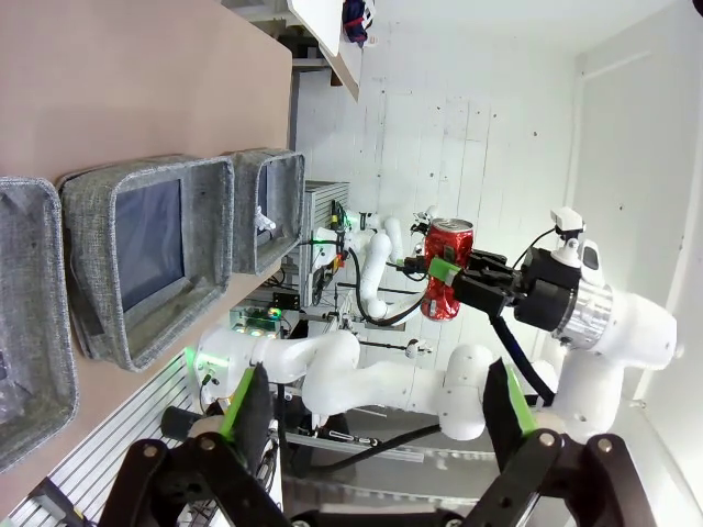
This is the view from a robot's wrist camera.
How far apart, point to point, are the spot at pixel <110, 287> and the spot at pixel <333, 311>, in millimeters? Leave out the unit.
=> 2337
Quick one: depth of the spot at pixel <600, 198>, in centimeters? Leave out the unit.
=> 252.7
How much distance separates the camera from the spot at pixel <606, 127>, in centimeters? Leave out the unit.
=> 236.3
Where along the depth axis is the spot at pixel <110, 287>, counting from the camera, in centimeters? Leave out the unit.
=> 33.6
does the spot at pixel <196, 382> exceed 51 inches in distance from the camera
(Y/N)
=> N
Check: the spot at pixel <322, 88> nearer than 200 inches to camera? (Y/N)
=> Y
